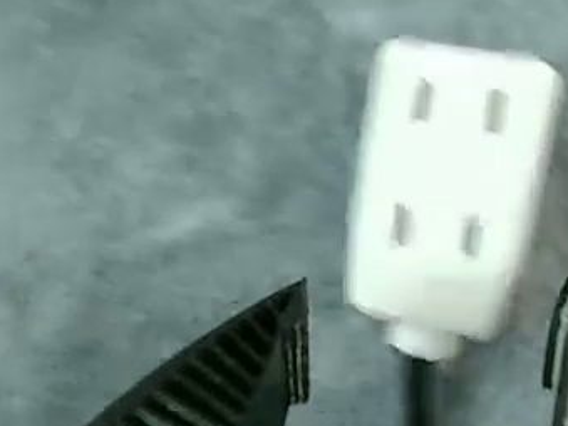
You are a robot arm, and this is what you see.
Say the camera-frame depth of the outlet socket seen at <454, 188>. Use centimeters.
12.3

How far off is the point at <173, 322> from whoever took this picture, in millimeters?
165

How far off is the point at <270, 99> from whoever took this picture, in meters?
0.151

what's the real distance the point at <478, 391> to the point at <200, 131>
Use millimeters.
76

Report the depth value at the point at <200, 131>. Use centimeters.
15.6

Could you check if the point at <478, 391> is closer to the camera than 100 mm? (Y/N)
N

